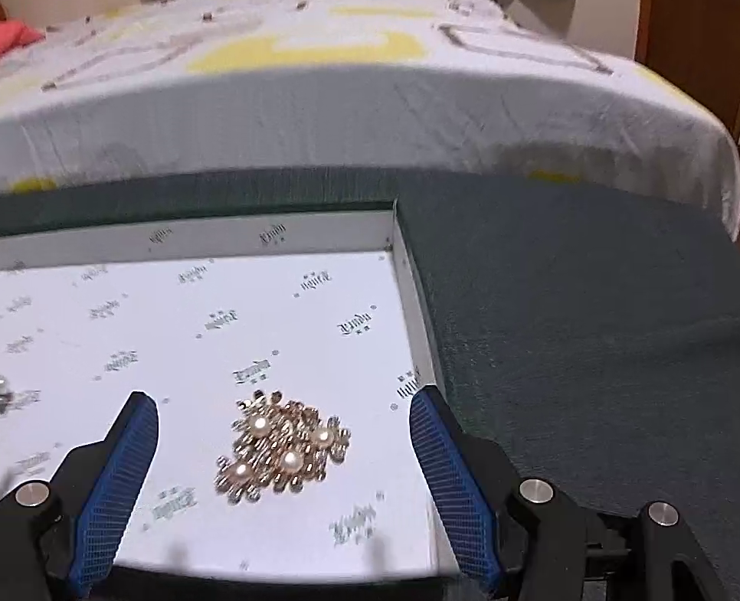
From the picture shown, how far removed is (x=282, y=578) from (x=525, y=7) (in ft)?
6.386

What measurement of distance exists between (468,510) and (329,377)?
5.61 inches

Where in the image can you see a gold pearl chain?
[286,445]

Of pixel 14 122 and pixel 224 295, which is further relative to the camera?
pixel 14 122

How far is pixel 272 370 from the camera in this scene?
0.725 ft

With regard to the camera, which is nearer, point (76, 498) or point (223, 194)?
point (76, 498)

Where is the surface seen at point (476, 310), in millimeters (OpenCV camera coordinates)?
(61, 6, 265)

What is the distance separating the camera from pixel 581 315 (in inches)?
10.36

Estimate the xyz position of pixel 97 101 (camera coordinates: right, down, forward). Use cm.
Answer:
(-27.9, -21.2, 40.1)

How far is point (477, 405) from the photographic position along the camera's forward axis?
212mm

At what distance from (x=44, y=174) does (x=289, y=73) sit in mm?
303

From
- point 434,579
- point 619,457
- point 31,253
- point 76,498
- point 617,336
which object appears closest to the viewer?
point 76,498

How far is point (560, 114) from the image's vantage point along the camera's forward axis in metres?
0.403

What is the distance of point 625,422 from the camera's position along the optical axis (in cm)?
20.2

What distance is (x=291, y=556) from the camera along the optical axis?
0.155 m

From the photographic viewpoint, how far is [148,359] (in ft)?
0.725

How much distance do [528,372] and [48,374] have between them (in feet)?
0.829

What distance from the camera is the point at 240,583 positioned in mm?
145
